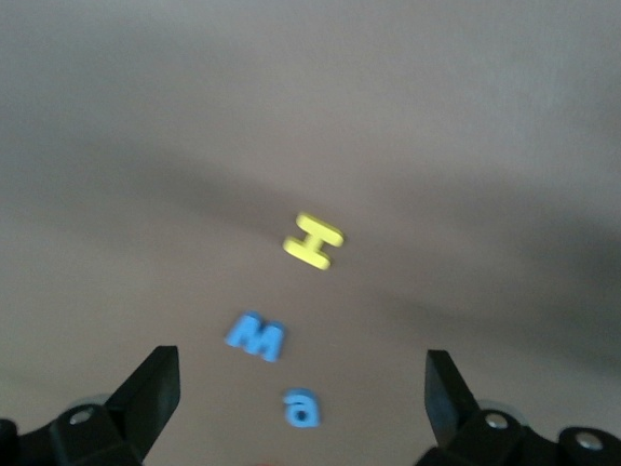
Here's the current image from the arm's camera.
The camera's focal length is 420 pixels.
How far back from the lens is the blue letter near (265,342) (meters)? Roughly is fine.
0.32 meters

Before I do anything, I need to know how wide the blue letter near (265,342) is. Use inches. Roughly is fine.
1 inch

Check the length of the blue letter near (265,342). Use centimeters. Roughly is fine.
4 centimeters

